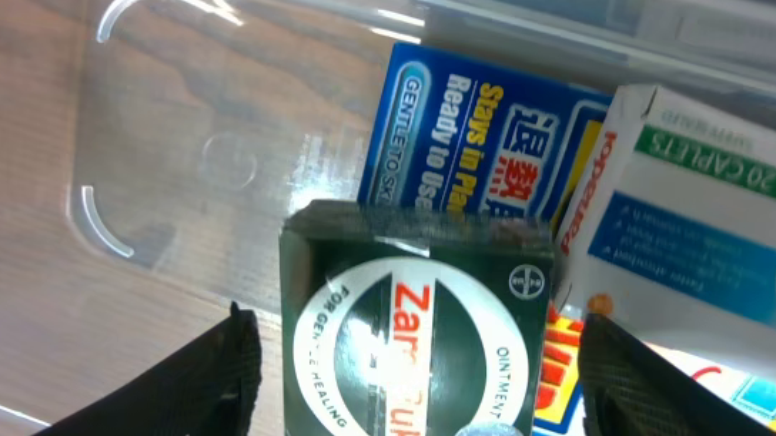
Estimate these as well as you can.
Input: Are the fingertips left or right of the blue box at pixel (x=465, y=140) from this viewpoint?
Output: Left.
Input: i want the blue box at pixel (x=465, y=140) where the dark green ointment box at pixel (x=417, y=332) is. how far left/right, up/down and forward/back in camera terms? I need it in centimetres. A rough figure will do.
Output: Left by 1 centimeter, down by 4 centimeters, back by 1 centimeter.
